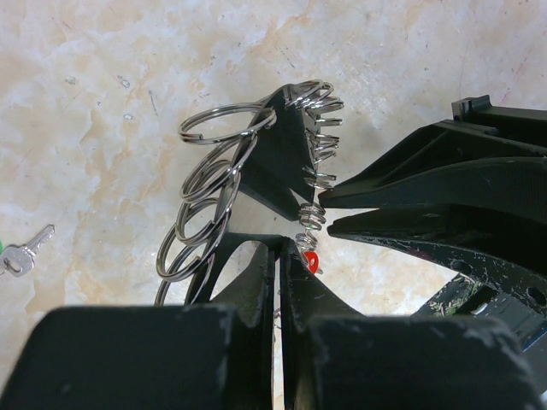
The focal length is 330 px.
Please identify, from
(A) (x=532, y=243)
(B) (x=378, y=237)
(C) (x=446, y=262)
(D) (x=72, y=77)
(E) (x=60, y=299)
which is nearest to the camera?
(A) (x=532, y=243)

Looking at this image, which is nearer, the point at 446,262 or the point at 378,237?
the point at 446,262

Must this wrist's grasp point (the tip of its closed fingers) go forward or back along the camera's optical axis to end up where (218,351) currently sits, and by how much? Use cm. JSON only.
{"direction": "back", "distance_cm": 11.7}

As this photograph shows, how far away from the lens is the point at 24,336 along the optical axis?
0.281 meters

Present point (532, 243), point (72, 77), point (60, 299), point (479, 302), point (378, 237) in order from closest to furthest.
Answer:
point (532, 243), point (378, 237), point (72, 77), point (60, 299), point (479, 302)

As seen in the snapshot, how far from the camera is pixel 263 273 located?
10.3 cm

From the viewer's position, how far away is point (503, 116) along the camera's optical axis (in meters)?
0.153

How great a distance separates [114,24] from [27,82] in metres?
0.076

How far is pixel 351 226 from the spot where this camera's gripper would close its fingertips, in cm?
6.7

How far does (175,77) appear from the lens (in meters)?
0.248

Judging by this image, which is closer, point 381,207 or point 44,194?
point 381,207

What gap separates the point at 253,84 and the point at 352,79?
7.7 cm

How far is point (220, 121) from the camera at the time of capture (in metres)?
0.257

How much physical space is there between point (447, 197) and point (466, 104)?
2.59 inches

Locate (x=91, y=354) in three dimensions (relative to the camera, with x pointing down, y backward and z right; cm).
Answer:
(1.4, -3.1, -1.8)

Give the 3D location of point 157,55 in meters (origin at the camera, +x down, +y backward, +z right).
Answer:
(-0.111, -0.244, -0.088)

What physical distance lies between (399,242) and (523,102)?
197 millimetres

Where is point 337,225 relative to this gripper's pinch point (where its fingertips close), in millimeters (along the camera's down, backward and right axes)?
(-7, -61, 36)

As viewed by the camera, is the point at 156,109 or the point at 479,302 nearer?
the point at 156,109

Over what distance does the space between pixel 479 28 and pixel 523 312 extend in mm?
255

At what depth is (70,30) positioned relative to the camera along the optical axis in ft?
0.775

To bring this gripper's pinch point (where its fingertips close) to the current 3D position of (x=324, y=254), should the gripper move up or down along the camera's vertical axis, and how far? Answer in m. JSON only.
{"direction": "down", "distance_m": 0.022}

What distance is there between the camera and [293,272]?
0.103 m

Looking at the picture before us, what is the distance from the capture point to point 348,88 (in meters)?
0.259

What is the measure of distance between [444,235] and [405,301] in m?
0.160

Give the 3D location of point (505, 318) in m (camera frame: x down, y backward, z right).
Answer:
(0.106, -0.310, 0.214)

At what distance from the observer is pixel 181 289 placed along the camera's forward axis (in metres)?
0.282
